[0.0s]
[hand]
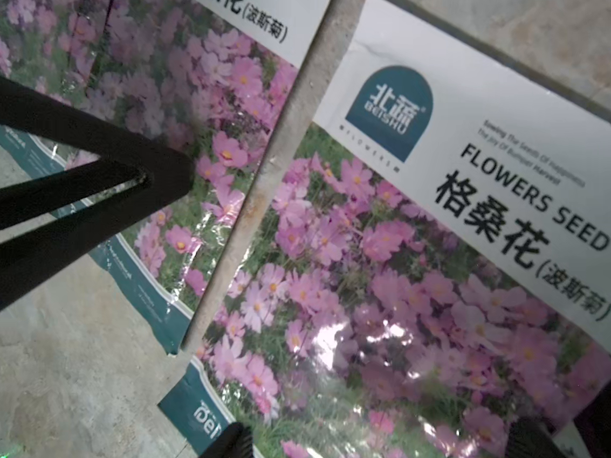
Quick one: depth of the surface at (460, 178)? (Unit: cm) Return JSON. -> {"result_cm": 9.9}
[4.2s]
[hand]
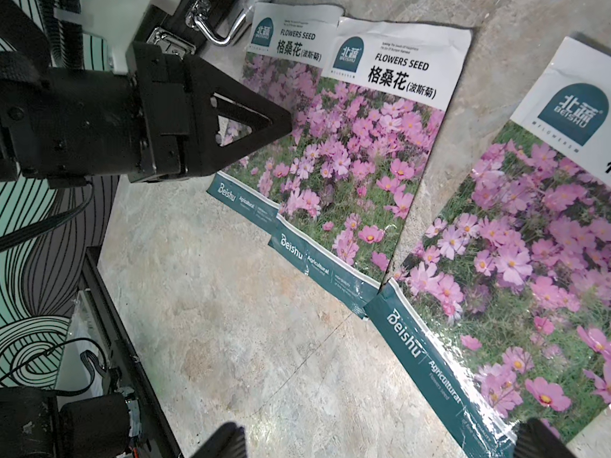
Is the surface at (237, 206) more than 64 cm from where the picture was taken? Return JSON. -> {"result": false}
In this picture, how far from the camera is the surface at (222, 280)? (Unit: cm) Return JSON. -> {"result_cm": 35.1}
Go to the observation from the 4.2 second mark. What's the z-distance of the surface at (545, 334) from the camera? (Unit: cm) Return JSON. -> {"result_cm": 14.8}
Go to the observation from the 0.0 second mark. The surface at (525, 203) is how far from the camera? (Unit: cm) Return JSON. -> {"result_cm": 8.9}
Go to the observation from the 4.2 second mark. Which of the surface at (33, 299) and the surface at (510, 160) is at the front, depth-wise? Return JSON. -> {"result": "surface at (510, 160)"}
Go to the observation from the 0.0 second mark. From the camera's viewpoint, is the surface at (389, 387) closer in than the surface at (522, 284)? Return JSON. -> {"result": false}
